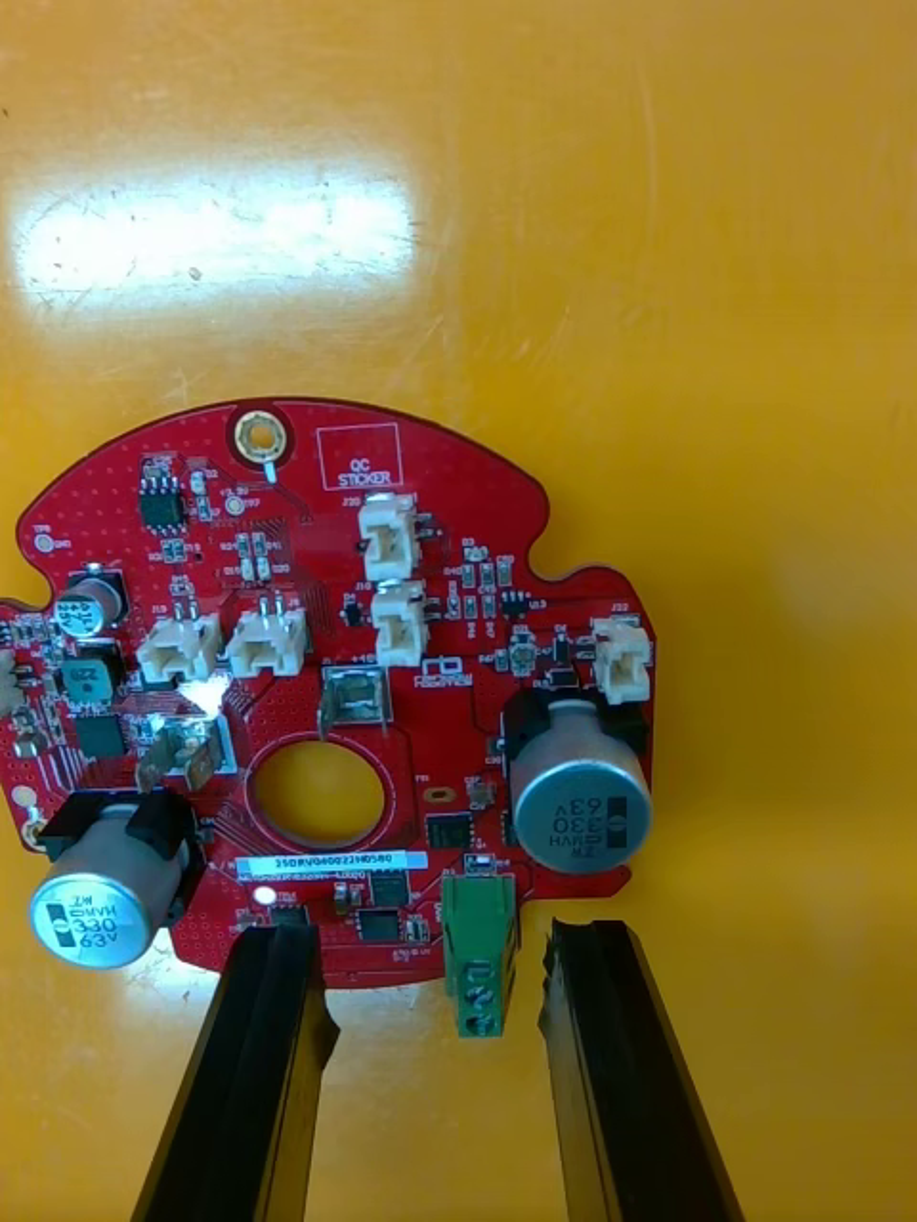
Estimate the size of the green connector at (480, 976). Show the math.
True size ≈ 2.1 cm
Endpoints: (480, 873), (480, 1037)
Size in the image = 1037 - 873 = 164 px
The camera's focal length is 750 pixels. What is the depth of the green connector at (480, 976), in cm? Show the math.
Depth = focal length × true size / size in the image = 750 × 2.1 / 164 = 9.6 cm
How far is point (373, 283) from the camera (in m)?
0.096
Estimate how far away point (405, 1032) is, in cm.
12.0
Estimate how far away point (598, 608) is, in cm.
9.4
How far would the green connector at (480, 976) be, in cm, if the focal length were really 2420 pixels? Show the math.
Depth = focal length × true size / size in the image = 2420 × 2.1 / 164 = 31.0 cm
